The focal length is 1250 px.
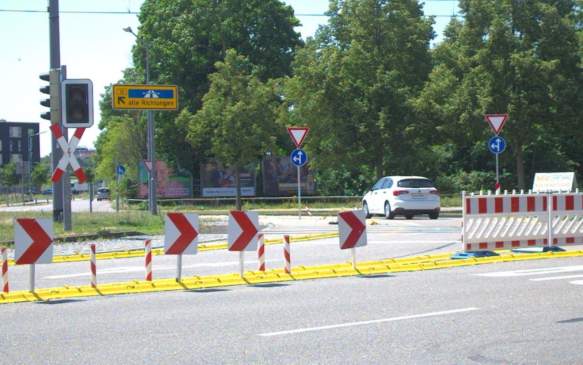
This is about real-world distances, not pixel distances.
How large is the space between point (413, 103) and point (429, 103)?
2.37 m

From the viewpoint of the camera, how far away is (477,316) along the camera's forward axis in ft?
41.0

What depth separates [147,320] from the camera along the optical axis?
12.1m

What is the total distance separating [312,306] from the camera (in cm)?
1329

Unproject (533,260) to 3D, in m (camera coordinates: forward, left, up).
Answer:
(19.43, -3.77, -1.21)

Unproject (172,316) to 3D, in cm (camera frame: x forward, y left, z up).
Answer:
(1239, 118, -132)

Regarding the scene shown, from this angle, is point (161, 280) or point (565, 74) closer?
point (161, 280)

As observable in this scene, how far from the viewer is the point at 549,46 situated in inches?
2214

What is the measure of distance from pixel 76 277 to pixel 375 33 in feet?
154

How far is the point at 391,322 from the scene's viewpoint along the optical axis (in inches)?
471

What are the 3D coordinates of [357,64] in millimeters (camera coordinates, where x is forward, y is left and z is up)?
(62112, -3276, 5801)

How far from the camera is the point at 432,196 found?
40.9 m

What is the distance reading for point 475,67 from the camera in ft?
188

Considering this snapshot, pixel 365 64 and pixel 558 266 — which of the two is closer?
pixel 558 266

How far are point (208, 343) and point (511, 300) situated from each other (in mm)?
4616

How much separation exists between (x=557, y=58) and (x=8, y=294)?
45.1 m

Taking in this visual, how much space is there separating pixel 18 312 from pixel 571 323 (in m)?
5.77

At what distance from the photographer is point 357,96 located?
200ft

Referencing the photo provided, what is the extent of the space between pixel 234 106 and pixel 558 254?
48.7 m

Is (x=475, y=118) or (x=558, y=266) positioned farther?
(x=475, y=118)

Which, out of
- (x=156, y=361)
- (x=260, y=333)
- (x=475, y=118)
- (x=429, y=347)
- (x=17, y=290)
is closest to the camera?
(x=156, y=361)

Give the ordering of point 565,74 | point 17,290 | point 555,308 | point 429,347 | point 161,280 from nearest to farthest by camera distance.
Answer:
point 429,347 < point 555,308 < point 17,290 < point 161,280 < point 565,74

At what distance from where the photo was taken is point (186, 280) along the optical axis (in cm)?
1544
